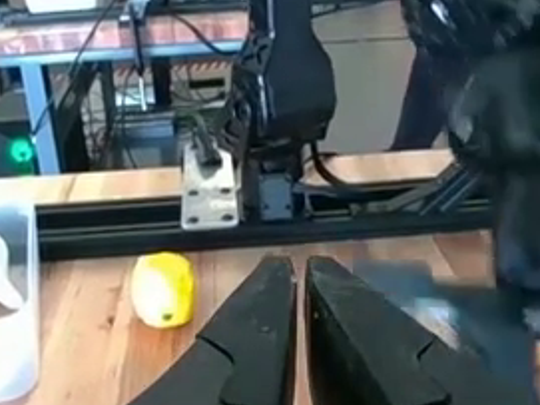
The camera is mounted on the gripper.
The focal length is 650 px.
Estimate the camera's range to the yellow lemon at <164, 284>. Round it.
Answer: Its depth is about 18 in.
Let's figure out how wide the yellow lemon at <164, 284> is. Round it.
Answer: Around 2 in across.
